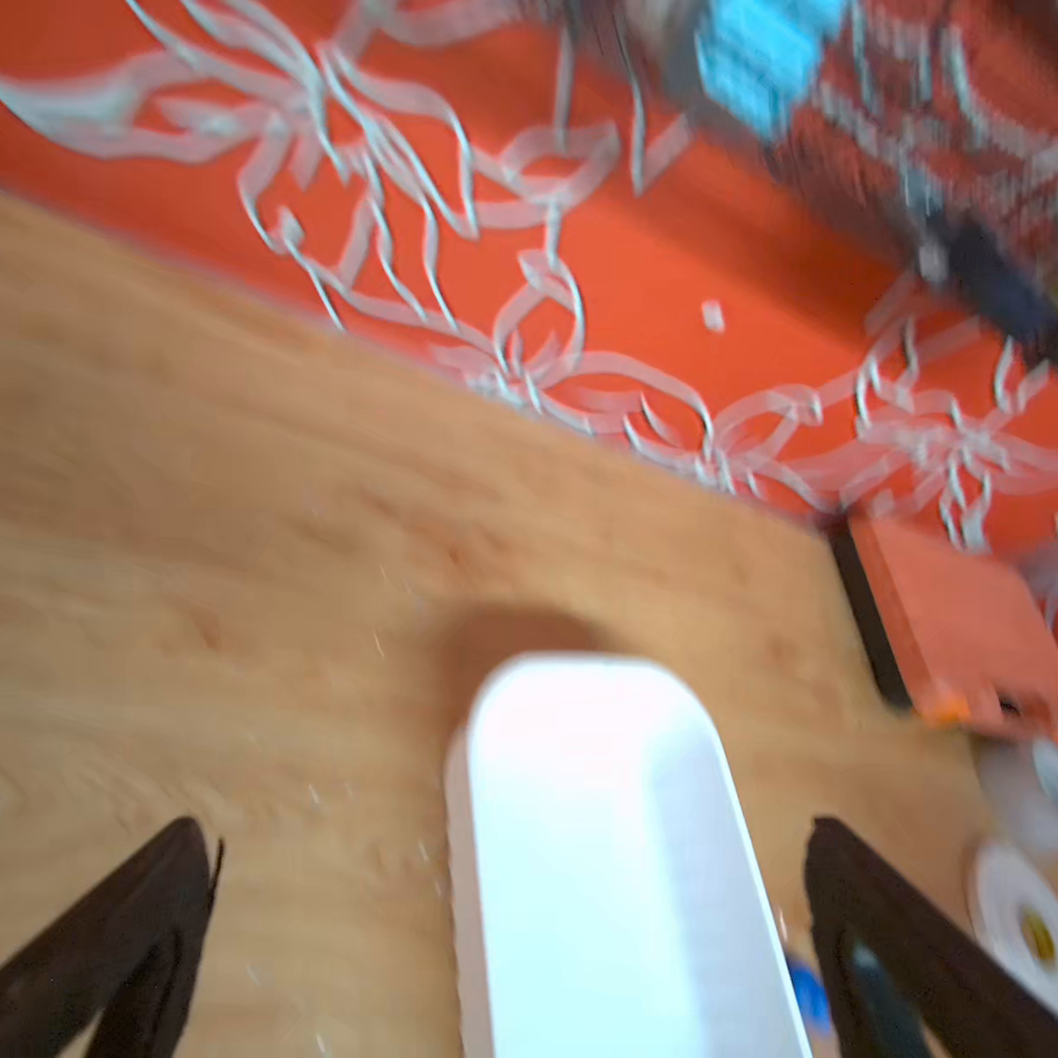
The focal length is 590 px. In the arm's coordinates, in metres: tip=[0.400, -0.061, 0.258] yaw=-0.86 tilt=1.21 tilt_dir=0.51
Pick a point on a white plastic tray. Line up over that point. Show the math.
White plastic tray: at (620, 949)
Where the gripper would land: (265, 967)
Error right in the image ≈ 0.188 m
Error up in the image ≈ 0.013 m
Image right, in the arm's axes = (cos(yaw), sin(yaw)) = (cos(-0.86), sin(-0.86)) = (0.652, -0.758)
Image up, in the arm's axes = (-sin(yaw), cos(yaw)) = (0.758, 0.652)
Move = error right · image right + error up · image up = 0.188 · (0.652, -0.758) + 0.013 · (0.758, 0.652) = (0.132, -0.134) m
New position = tip + move = (0.400, -0.061) + (0.132, -0.134) = (0.532, -0.195) m
Length of the move = √(0.132² + (-0.134)²) = 0.188 m
Lined up to begin with (within 0.02 m)? 0.188 ≥ 0.02, so no
